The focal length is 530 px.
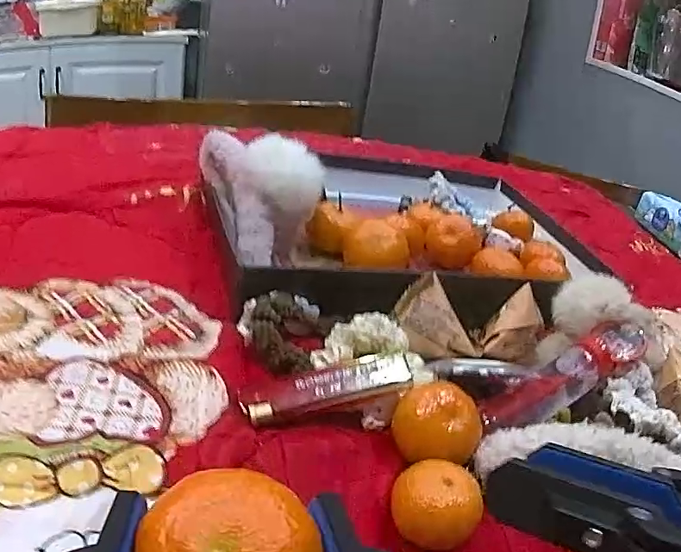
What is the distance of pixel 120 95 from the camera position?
1576 millimetres

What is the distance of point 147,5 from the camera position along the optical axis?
61.66 inches

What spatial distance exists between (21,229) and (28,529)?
25.9 cm

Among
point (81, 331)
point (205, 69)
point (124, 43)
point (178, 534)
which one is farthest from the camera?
point (124, 43)

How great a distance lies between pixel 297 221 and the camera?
1.129ft

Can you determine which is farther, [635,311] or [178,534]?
[635,311]

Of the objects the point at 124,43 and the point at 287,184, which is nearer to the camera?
the point at 287,184

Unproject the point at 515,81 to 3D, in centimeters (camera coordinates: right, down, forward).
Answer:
(57.6, -62.7, 154.3)

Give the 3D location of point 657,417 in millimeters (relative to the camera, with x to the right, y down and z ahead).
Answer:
(166, 61, 228)

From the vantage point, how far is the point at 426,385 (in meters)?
0.232

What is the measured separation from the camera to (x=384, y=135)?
1471 mm

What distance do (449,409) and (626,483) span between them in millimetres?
95

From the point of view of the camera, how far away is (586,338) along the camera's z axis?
0.905 ft

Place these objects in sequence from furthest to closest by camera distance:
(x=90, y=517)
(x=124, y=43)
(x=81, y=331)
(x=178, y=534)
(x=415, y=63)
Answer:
(x=124, y=43) > (x=415, y=63) > (x=81, y=331) > (x=90, y=517) > (x=178, y=534)

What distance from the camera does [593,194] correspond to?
0.765 m

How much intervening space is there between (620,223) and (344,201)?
44.8 centimetres

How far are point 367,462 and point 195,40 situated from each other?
5.533 feet

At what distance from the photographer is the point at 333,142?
25.32 inches

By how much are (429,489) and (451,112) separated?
1445 mm

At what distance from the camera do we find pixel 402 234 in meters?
0.342

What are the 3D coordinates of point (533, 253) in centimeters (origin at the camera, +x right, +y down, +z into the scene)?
(15.5, -2.2, 40.5)

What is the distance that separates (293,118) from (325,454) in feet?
2.312

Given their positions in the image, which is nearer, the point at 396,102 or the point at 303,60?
the point at 303,60
